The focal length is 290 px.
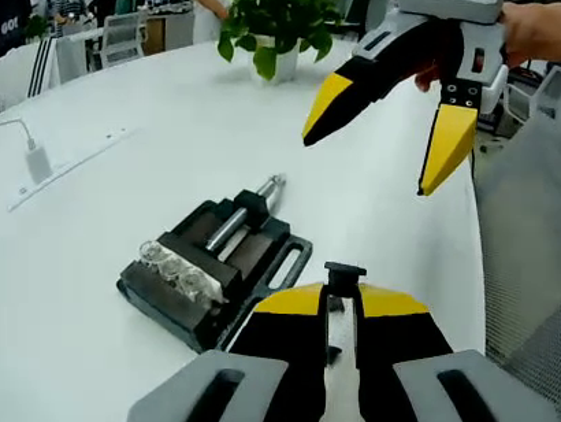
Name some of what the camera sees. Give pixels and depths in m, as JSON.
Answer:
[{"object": "vise", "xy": [215, 262], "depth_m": 0.220}]

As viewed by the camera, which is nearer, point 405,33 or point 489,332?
point 405,33

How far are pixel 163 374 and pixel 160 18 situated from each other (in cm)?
532.3

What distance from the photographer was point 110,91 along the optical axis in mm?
661

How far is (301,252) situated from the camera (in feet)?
0.920

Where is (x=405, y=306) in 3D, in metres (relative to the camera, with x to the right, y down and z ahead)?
(0.041, 0.034, 0.089)

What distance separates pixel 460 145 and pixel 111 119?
61.6cm

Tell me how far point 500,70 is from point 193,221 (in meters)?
0.309

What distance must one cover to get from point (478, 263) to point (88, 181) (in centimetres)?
51.8

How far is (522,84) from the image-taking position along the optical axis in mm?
1782

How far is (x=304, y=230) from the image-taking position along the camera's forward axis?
0.314 m

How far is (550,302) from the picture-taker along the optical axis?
0.558ft

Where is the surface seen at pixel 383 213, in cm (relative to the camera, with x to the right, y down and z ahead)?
(12.6, 0.4, 33.9)

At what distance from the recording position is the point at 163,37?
13.413 feet

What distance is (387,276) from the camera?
26.6 centimetres

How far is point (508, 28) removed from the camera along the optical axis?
0.131 m

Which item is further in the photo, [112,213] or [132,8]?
[132,8]

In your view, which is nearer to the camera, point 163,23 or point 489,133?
point 489,133
